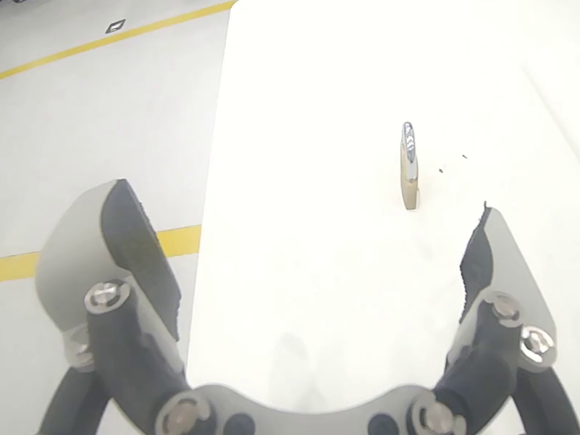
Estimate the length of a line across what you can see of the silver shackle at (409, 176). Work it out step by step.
True size ~ 6.6 cm
Edge pixels: (408, 121), (410, 210)
Size in the image = sqrt((410 - 408)**2 + (210 - 121)**2) = 89 px
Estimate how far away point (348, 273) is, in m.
0.249
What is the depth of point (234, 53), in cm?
42.1
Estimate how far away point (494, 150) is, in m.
0.273
